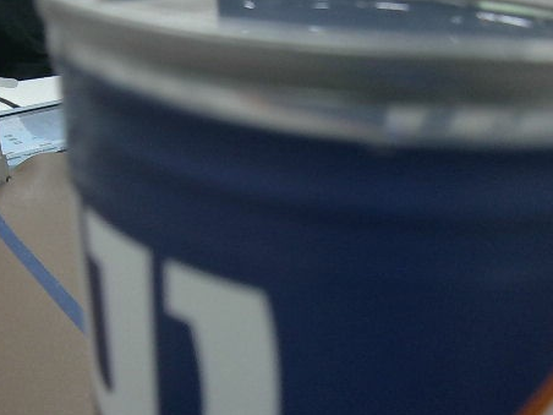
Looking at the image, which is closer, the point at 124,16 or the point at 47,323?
the point at 124,16

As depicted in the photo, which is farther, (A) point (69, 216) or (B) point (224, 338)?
(A) point (69, 216)

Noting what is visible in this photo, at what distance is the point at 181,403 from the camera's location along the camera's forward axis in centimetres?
15.3

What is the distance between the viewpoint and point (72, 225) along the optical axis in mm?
436

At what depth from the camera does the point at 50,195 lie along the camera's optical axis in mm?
479

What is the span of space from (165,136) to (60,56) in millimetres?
62

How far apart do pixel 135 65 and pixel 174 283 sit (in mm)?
65

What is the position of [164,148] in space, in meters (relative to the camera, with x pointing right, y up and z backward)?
(-0.031, 0.016, -0.155)

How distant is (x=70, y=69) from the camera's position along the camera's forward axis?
183mm

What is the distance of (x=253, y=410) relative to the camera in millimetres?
144

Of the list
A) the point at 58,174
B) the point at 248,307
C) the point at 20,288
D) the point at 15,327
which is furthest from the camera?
the point at 58,174

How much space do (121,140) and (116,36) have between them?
0.104 feet

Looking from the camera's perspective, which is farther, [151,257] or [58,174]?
[58,174]

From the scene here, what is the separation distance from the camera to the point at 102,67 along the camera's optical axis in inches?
6.78

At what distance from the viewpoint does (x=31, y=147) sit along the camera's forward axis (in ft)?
2.54

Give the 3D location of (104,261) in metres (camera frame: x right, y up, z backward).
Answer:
(-0.053, -0.017, -0.173)

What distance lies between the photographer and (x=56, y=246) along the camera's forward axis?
409mm

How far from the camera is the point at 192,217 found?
0.491ft

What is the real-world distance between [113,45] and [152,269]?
69mm

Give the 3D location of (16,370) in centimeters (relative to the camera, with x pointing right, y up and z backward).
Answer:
(-13.9, -8.7, -29.8)

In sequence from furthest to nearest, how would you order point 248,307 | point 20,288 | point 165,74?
point 20,288
point 165,74
point 248,307

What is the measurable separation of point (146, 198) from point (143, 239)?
1.1 centimetres

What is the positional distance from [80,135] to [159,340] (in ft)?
0.23
